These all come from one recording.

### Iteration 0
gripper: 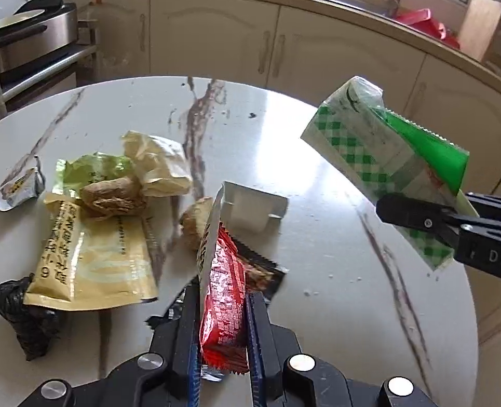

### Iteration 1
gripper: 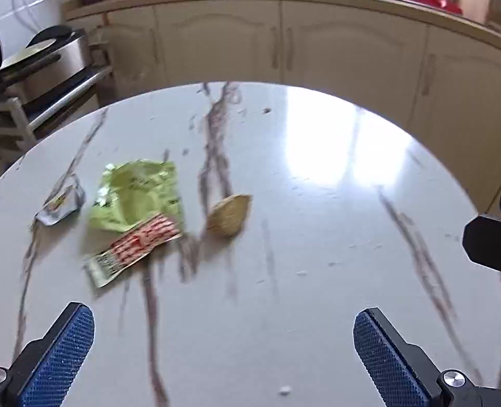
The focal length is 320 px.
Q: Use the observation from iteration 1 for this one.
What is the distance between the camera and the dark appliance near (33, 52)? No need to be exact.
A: Approx. 0.72 m.
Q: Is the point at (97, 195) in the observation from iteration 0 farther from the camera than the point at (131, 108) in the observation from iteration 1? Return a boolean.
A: False
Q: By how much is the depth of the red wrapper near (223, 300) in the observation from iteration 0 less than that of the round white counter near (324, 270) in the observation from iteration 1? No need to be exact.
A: 0.13 m.
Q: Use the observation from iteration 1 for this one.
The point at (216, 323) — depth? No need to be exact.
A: Approx. 0.22 m.
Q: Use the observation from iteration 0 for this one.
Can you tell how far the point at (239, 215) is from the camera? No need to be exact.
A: Approx. 0.25 m.
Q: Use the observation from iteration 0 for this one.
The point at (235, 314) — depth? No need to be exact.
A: Approx. 0.11 m.
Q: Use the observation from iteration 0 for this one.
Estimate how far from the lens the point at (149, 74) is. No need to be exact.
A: Approx. 1.05 m.
